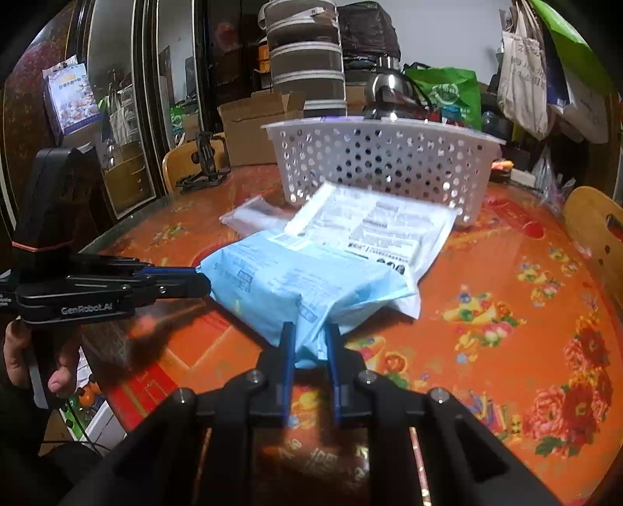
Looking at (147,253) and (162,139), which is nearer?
(147,253)

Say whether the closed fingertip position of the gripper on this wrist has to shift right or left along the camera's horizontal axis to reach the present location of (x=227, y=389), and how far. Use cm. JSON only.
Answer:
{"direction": "left", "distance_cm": 2.9}

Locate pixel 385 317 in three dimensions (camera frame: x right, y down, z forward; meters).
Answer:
(0.057, 0.037, 0.169)

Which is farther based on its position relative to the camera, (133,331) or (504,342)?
(133,331)

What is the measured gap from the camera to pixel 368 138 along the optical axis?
0.228 meters

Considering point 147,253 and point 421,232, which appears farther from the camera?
point 147,253

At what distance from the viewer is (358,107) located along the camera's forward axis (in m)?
0.902

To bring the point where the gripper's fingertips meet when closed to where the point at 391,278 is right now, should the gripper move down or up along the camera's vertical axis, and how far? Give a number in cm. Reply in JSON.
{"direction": "up", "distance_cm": 3.0}

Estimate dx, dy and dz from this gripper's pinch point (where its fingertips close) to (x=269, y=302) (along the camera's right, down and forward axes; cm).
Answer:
(-2.3, -1.7, 0.0)

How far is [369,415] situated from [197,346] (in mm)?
140

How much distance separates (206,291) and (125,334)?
101 mm

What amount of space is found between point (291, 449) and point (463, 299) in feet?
0.563

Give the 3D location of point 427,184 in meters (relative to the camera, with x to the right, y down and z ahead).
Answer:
(0.134, -0.094, 0.237)

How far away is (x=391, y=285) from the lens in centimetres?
13.6

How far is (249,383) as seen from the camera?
7.4 cm

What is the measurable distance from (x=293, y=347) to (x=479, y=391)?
0.403 feet

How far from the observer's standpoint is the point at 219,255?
0.171m

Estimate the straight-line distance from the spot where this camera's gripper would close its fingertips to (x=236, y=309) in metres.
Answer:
0.053

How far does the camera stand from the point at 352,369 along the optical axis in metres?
0.086

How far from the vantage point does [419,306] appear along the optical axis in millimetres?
161

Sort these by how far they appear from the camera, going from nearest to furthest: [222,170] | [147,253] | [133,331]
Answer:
[133,331], [147,253], [222,170]

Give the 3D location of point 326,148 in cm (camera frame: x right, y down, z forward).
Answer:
(1.9, -13.6, 25.2)

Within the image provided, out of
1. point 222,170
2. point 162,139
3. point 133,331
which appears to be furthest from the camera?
point 162,139

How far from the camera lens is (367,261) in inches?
5.77

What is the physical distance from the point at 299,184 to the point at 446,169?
0.607 feet

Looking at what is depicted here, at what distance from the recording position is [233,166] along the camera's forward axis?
64.6cm

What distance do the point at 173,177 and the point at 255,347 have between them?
60.5 cm
